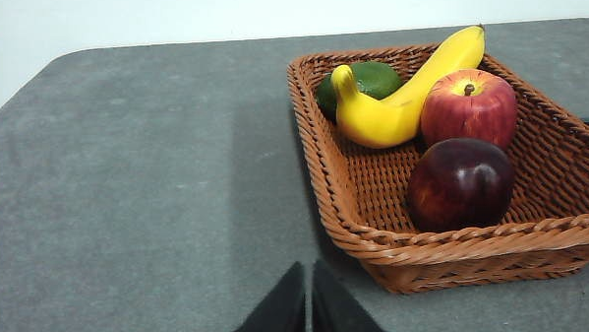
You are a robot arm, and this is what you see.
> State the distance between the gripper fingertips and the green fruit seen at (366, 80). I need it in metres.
approx. 0.306 m
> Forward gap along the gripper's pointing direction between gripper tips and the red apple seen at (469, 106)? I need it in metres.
approx. 0.210 m
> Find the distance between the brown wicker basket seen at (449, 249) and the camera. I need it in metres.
approx. 0.212 m
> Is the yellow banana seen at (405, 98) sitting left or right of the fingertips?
right
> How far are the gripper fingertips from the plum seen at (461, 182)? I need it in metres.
approx. 0.164 m
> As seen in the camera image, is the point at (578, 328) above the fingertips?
no
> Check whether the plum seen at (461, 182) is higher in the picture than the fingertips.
yes
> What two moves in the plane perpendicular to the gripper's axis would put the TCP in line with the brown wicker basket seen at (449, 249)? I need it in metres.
right 0.065 m, down 0.040 m
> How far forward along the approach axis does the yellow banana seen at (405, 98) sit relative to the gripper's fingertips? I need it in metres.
approx. 0.268 m
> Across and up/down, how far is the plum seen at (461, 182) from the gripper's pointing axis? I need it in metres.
right 0.087 m, down 0.029 m
